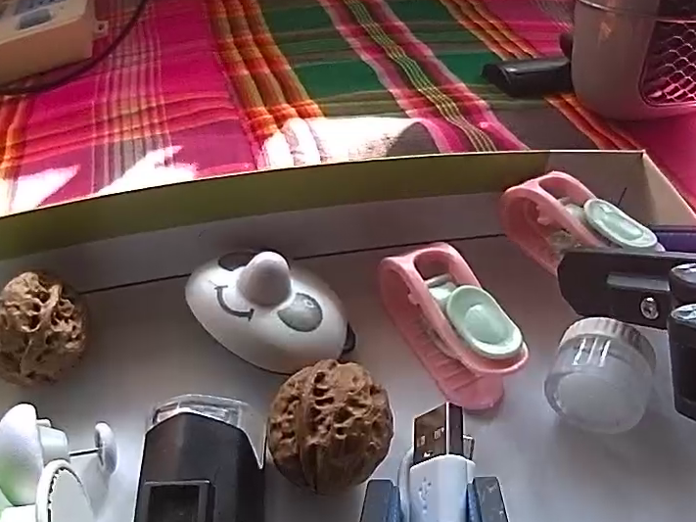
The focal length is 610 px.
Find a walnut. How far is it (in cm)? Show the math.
Pixel: (328, 431)
Opposite edges: (282, 473), (374, 381)
Apparent size = sqrt((374 - 282)^2 + (473 - 381)^2) = 130 px
Physical size ≈ 2.8 cm
Depth = focal length * physical size / apparent size = 610 * 2.8 / 130 = 13.1 cm
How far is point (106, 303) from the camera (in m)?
0.16
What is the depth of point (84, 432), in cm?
13.6
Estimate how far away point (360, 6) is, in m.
0.32
